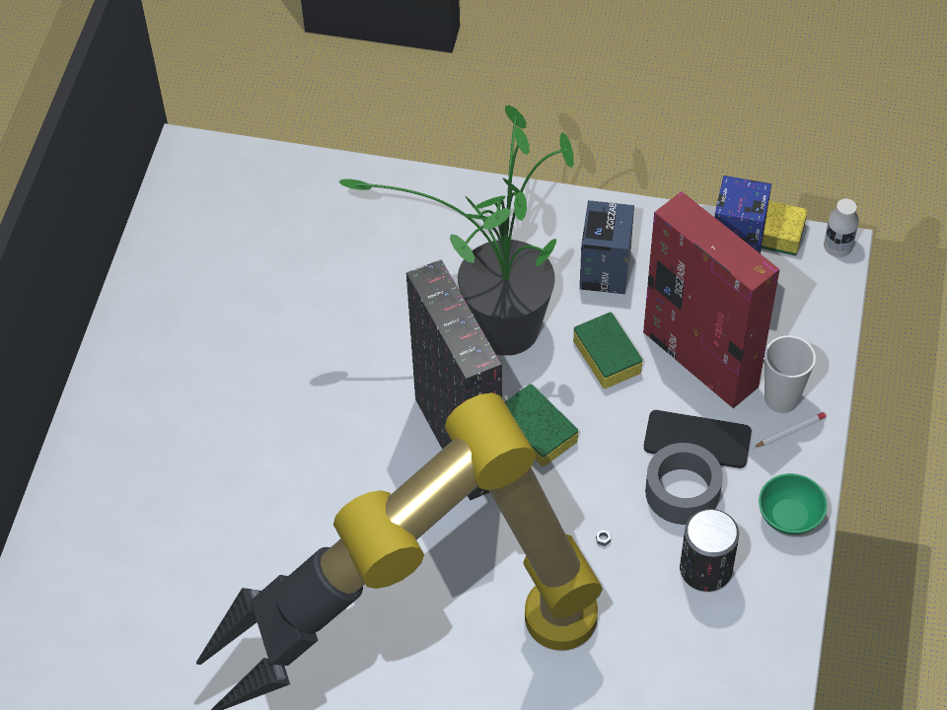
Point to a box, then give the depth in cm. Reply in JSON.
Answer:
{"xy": [606, 247], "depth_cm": 306.6}

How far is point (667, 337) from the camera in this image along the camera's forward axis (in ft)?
10.060

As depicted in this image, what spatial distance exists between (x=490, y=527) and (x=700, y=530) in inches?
12.37

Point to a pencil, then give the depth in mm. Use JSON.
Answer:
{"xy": [791, 429], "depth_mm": 3007}

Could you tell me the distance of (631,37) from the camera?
453.4 centimetres

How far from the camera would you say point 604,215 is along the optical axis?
309.9 cm

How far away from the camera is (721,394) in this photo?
304.1cm

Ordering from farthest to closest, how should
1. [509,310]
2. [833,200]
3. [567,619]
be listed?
[833,200] → [509,310] → [567,619]

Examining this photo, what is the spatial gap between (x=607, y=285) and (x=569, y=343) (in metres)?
0.113

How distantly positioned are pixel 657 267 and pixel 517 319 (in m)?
0.215

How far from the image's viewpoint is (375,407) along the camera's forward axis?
3050mm

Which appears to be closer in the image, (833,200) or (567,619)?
(567,619)

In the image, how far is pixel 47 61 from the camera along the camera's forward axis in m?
4.523

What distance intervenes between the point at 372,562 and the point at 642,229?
3.562ft

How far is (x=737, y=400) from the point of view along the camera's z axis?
9.938ft

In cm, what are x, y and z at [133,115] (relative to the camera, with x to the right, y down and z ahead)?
(-52.7, -37.1, 319.9)

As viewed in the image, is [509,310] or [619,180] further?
[619,180]

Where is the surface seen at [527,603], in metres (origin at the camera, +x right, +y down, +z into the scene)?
(0.074, 0.341, 2.826)

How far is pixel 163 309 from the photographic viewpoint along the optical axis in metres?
3.157
